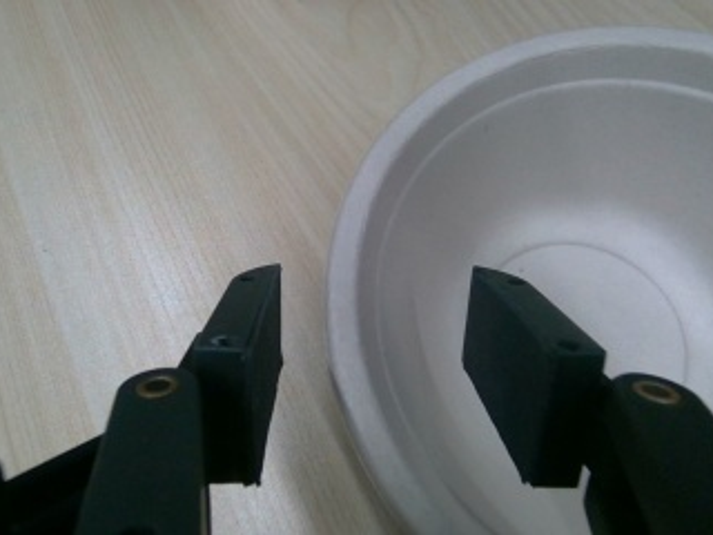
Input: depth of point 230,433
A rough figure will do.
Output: ~7 centimeters
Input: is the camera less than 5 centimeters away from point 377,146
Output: no
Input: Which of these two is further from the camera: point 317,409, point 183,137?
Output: point 183,137
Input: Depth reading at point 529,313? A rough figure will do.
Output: ~8 centimeters
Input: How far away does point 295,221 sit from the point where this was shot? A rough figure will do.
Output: ~15 centimeters
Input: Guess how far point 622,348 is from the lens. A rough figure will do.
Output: ~14 centimeters
